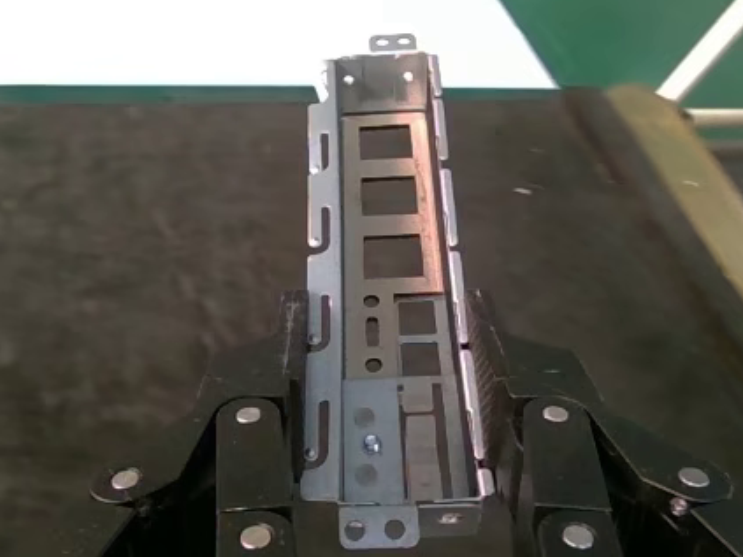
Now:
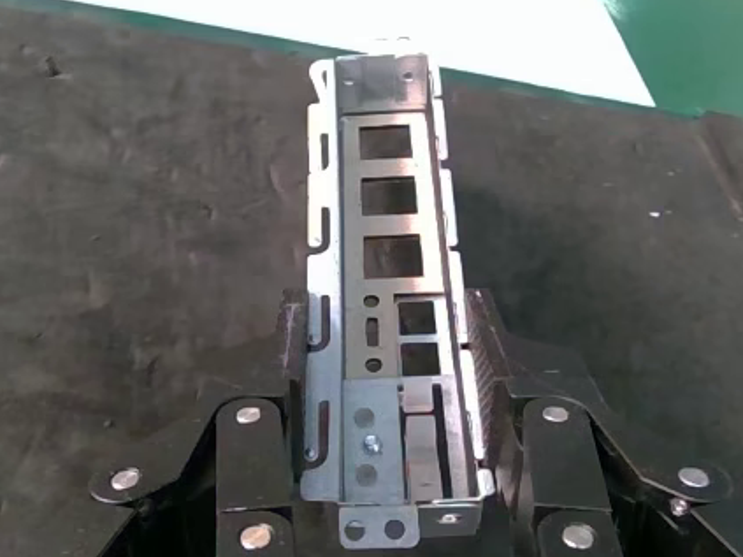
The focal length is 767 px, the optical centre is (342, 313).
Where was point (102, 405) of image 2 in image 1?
[22, 447]
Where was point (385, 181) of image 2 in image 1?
moved
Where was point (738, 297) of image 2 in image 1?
[607, 255]
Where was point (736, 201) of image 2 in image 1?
[599, 166]
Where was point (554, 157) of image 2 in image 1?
hidden
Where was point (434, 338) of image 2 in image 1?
moved
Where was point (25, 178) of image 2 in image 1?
out of view
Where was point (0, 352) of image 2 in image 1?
out of view
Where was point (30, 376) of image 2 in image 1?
out of view
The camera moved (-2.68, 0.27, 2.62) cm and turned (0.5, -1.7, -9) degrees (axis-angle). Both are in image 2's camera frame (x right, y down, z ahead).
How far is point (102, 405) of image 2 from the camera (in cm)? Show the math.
In image 1: (22, 447)
Lens distortion: small
Without the rotation = (22, 447) rotated by (-0.5, 1.7, 9) degrees = (31, 403)
Parallax in x = 31 − 102 = -71 px
Pixels from centre = 31 − 342 = -311 px
Depth = (focal length × move right − pixels from centre × move ahead) / parallax = (767 × (-2.68) − (-311) × 2.62) / (-71) = (-2055.56 − (-814.82)) / (-71) = -1240.74 / (-71) = 17.5 cm
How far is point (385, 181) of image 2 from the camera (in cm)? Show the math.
In image 1: it moved, so can't triangulate
Depth by eye ≈ 18.3 cm
